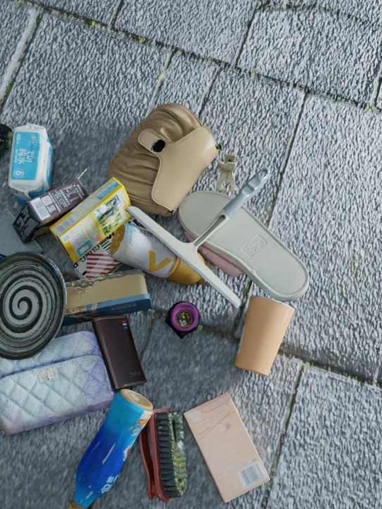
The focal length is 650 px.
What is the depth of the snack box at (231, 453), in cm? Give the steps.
Edges: (204, 402), (248, 491)
True size parallel to the image plane ≈ 16.3 cm
Size in pixels = √((248 - 204)² + (491 - 402)²) = 99 px
Distance from the camera = focal length × true size / size in pixels = 650 × 16.3 / 99 = 107.0 cm
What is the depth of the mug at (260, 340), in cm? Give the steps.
Edges: (274, 299), (249, 371)
True size parallel to the image plane ≈ 12.8 cm
Size in pixels = √((274 - 249)² + (371 - 299)²) = 76 px
Distance from the camera = focal length × true size / size in pixels = 650 × 12.8 / 76 = 109.5 cm
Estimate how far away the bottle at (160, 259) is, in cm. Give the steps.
Edges: (110, 242), (203, 281)
True size parallel to the image plane ≈ 17.2 cm
Size in pixels = √((203 - 110)² + (281 - 242)²) = 101 px
Distance from the camera = focal length × true size / size in pixels = 650 × 17.2 / 101 = 110.7 cm
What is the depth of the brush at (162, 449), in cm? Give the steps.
Edges: (159, 408), (165, 502)
True size parallel to the image plane ≈ 15.2 cm
Size in pixels = √((165 - 159)² + (502 - 408)²) = 94 px
Distance from the camera = focal length × true size / size in pixels = 650 × 15.2 / 94 = 105.1 cm
